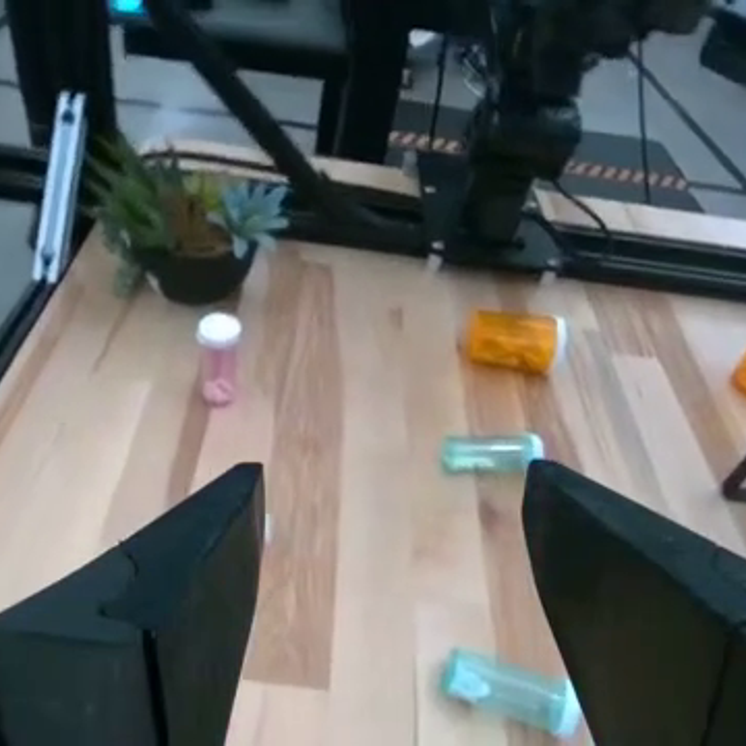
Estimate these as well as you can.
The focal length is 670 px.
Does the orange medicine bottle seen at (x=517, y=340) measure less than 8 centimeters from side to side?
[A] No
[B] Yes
B
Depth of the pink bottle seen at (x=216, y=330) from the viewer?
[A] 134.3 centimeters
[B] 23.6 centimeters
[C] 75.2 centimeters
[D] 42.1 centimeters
D
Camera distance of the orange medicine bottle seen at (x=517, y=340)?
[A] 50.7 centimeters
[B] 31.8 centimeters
A
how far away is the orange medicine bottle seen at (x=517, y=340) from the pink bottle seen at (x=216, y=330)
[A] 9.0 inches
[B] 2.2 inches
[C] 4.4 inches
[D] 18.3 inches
A
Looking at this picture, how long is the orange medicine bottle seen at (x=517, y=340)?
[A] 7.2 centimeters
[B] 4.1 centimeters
A
